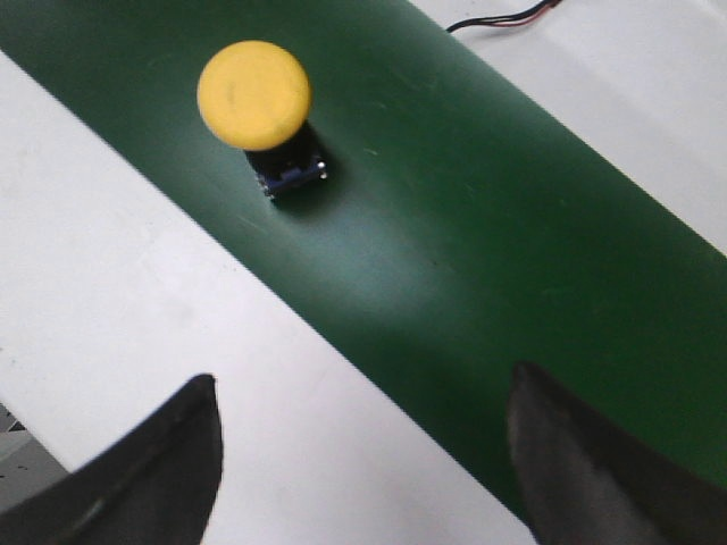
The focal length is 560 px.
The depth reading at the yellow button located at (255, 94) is 0.18 m.
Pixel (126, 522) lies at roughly 0.07 m from the camera.
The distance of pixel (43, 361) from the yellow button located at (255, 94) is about 0.23 m.
